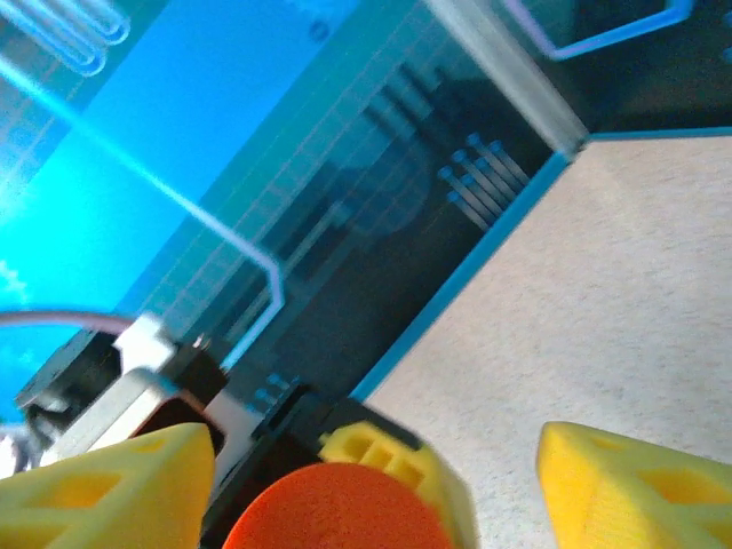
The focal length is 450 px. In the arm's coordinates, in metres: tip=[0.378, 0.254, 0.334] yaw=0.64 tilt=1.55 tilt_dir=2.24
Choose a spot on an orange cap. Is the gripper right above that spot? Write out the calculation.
Orange cap: at (328, 506)
Spot straight below the gripper: (408, 468)
Error right in the image ≈ -0.015 m
Error up in the image ≈ -0.005 m
Image right, in the arm's axes = (cos(yaw), sin(yaw)) = (cos(0.64), sin(0.64)) = (0.802, 0.597)
Image up, in the arm's axes = (-sin(yaw), cos(yaw)) = (-0.597, 0.802)
Move = error right × image right + error up × image up = -0.015 × (0.802, 0.597) + (-0.005) × (-0.597, 0.802) = (-0.009, -0.013) m
New position = tip + move = (0.378, 0.254) + (-0.009, -0.013) = (0.369, 0.241) m
Distance to move = √((-0.009)² + (-0.013)²) = 0.016 m
Lined up (within 0.02 m)? 0.016 < 0.02, so yes
